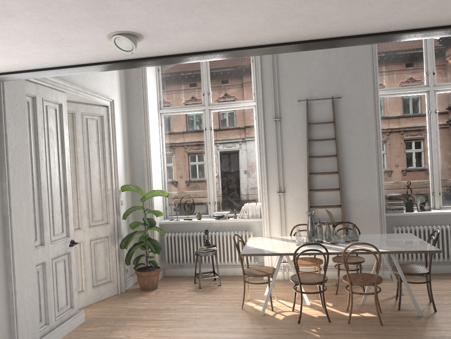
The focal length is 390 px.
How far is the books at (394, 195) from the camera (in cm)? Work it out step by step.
Edges: (385, 196), (402, 195)
True size ≈ 27.4 cm
Size in the image = √((402 - 385)² + (196 - 195)²) = 17 px
Distance = focal length · true size / size in the image = 390 · 27.4 / 17 = 628.6 cm
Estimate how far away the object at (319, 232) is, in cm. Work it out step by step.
Edges: (318, 219), (320, 242)
True size ≈ 30.5 cm
Size in the image = √((320 - 318)² + (242 - 219)²) = 23 px
Distance = focal length · true size / size in the image = 390 · 30.5 / 23 = 517.2 cm
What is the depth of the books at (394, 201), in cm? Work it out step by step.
Edges: (385, 200), (402, 200)
True size ≈ 27.8 cm
Size in the image = 402 - 385 = 17 px
Distance = focal length · true size / size in the image = 390 · 27.8 / 17 = 637.8 cm
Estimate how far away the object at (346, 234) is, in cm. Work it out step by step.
Edges: (346, 222), (347, 242)
True size ≈ 25.4 cm
Size in the image = √((347 - 346)² + (242 - 222)²) = 20 px
Distance = focal length · true size / size in the image = 390 · 25.4 / 20 = 495.3 cm
